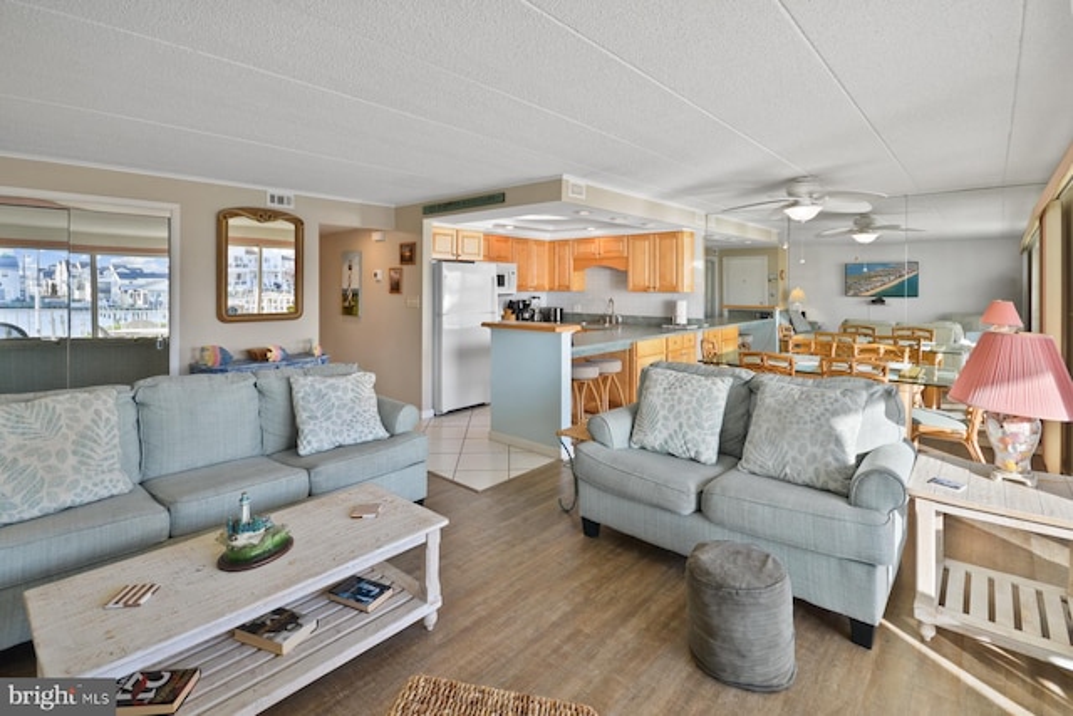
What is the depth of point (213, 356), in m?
4.688
